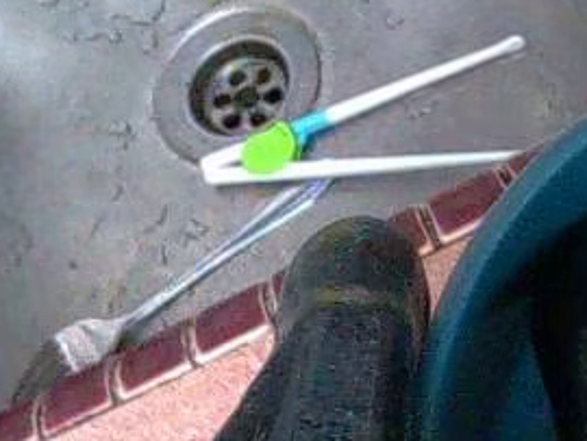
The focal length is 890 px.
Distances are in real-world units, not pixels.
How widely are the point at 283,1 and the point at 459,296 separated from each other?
359mm

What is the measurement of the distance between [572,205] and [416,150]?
28.6 cm

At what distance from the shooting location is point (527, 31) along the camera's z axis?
0.363 meters

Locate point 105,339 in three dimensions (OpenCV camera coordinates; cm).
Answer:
(-7.9, 5.1, 38.7)

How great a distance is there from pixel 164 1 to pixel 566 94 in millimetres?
207

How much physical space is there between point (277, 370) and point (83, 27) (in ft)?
1.337

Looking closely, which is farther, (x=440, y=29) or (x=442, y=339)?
(x=440, y=29)

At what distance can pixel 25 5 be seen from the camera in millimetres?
469

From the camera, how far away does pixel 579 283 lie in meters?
0.081

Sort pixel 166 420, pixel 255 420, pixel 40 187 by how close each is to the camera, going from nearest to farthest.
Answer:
1. pixel 255 420
2. pixel 166 420
3. pixel 40 187

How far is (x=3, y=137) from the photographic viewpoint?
44.8cm

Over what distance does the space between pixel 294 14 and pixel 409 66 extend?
0.219ft

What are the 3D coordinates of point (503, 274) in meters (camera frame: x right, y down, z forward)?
(0.021, 0.005, 0.083)

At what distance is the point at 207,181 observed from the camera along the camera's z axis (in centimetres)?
39.8

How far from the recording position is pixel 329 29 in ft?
1.327

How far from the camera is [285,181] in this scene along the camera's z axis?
391 mm

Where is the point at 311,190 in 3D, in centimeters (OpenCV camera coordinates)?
(0.9, -1.4, 38.5)

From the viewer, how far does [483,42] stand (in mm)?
370

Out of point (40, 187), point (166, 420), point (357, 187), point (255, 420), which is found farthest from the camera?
point (40, 187)

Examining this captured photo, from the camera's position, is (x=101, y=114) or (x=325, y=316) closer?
(x=325, y=316)

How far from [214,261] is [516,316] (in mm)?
302

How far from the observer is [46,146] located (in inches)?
17.31

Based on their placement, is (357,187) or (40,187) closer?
(357,187)
